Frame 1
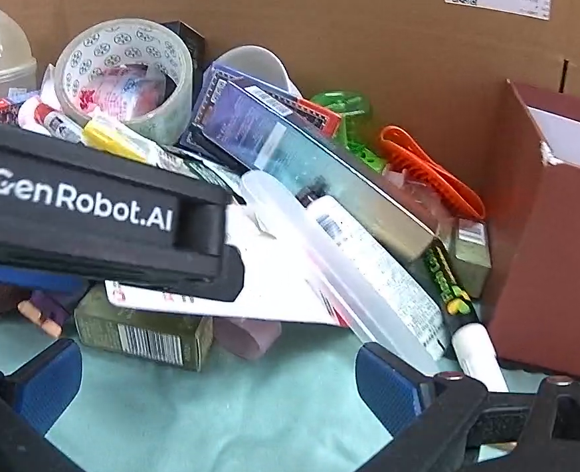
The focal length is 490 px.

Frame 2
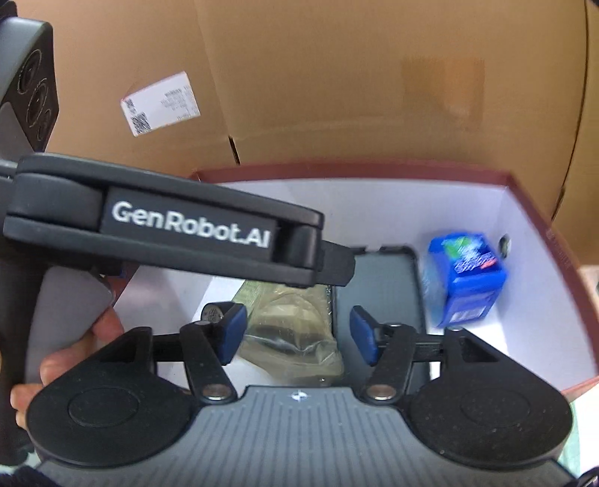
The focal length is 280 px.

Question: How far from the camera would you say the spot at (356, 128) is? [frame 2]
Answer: ~0.178 meters

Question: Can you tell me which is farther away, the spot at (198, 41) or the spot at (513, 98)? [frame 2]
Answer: the spot at (198, 41)

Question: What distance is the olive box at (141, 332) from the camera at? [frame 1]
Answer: ~0.191 meters

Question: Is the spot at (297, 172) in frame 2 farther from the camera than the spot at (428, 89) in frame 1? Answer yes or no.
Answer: no

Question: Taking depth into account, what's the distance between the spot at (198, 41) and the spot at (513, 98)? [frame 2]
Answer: ~0.224 meters

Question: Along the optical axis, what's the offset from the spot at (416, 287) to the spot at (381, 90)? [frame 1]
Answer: ~0.093 meters

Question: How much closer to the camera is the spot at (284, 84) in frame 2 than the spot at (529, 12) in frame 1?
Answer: 0.113 meters

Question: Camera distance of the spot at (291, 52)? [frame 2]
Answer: ~0.152 meters

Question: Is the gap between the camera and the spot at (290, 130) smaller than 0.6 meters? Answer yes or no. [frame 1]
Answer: yes

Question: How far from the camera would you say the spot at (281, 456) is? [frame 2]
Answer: ~0.041 meters

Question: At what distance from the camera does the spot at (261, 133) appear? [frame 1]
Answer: ~0.275 meters

